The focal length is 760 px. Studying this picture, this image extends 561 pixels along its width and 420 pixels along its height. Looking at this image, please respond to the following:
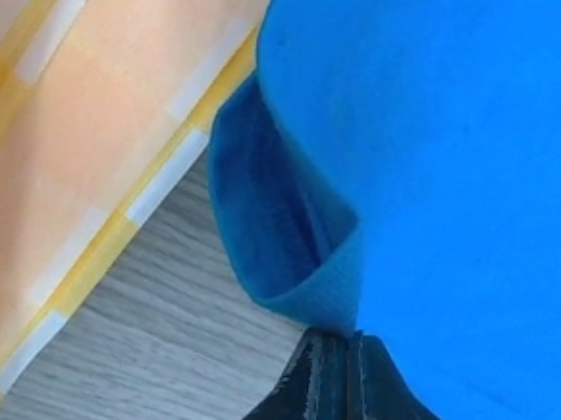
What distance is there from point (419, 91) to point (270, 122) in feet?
0.13

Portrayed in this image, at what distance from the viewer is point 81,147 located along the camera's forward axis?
168 mm

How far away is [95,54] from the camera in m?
0.16

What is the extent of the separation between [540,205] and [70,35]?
127 mm

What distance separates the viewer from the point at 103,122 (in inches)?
6.60

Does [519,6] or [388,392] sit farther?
[519,6]

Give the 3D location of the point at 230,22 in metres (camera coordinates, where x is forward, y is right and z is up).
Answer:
(0.168, -0.010, 0.040)

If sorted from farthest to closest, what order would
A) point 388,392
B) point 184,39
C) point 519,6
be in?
point 519,6
point 184,39
point 388,392

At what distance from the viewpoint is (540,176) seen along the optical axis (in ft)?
0.66

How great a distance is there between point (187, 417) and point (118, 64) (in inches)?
3.61

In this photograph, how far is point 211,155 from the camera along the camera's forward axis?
6.83 inches

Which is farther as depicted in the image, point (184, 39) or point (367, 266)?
point (367, 266)

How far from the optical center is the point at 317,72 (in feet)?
0.59

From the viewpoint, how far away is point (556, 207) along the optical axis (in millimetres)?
206

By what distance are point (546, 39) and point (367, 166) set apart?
57 millimetres

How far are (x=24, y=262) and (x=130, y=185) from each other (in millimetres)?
29

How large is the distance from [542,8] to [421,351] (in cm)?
9.7

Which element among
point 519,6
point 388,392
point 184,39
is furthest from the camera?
point 519,6

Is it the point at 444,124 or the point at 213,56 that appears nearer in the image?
the point at 213,56

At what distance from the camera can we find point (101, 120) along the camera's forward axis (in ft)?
0.55

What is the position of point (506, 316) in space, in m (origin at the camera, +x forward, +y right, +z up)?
(0.212, 0.065, -0.031)

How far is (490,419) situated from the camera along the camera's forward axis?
22.2 centimetres

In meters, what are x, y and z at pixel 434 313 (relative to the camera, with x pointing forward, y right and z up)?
(0.207, 0.043, -0.029)
